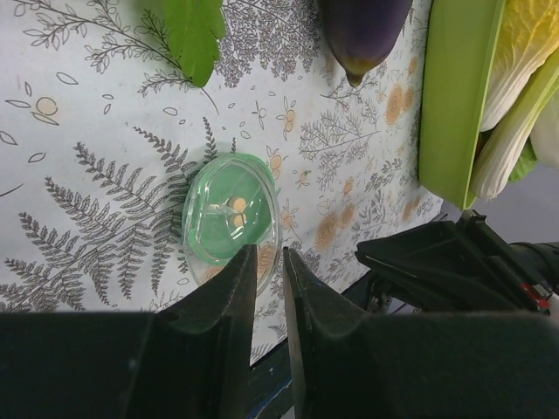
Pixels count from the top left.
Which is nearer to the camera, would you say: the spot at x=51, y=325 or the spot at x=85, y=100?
The spot at x=51, y=325.
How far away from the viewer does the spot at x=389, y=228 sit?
~519 mm.
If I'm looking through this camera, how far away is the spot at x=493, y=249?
~261 mm.
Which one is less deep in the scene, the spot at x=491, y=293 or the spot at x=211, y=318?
The spot at x=211, y=318.
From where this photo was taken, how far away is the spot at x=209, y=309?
~79 mm.
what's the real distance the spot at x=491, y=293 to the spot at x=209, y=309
~227 mm.
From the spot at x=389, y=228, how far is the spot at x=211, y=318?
~486 mm.
